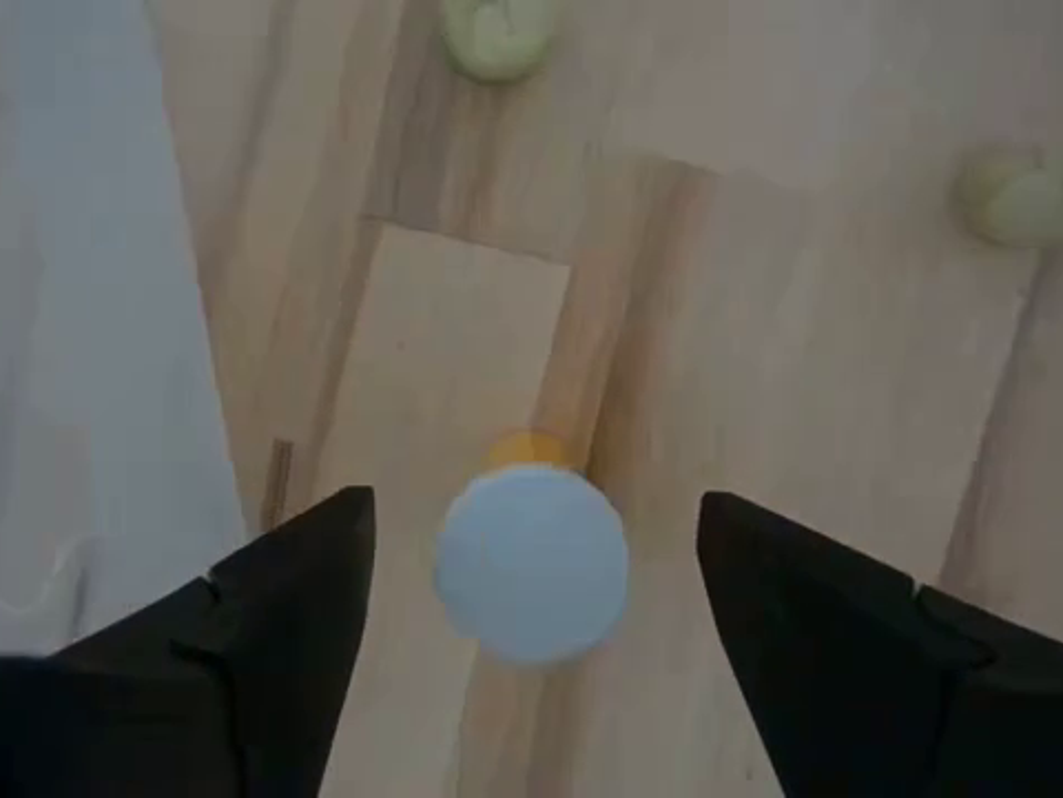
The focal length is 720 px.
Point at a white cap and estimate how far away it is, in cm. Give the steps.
Position in the image: (532, 550)
Endpoints: (531, 466), (531, 661)
Size in pixels = 661 − 466 = 195 px
Real size ≈ 2.6 cm
Depth = focal length × real size ÷ size in pixels = 720 × 2.6 ÷ 195 = 9.6 cm
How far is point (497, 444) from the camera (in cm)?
15.7
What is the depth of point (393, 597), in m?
0.160
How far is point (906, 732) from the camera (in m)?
0.063
